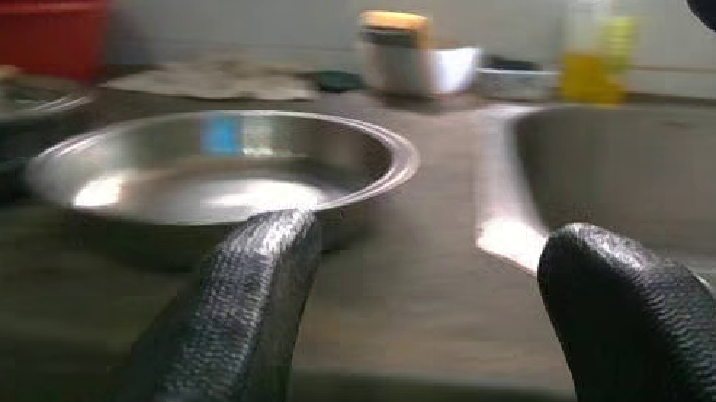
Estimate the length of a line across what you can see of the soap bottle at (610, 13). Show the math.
True size ≈ 7.0 cm
Edges: (568, 8), (634, 16)
Apparent size = √((634 − 568)² + (16 − 8)²) = 66 px
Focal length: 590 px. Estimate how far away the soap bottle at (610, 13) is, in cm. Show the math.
Distance = focal length × true size ÷ apparent size = 590 × 7.0 ÷ 66 = 62.6 cm
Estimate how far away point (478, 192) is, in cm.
37.8
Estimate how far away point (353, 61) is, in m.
0.76
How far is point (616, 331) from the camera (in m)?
0.08
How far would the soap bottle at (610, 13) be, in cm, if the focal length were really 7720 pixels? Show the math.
Distance = focal length × true size ÷ apparent size = 7720 × 7.0 ÷ 66 = 818.8 cm
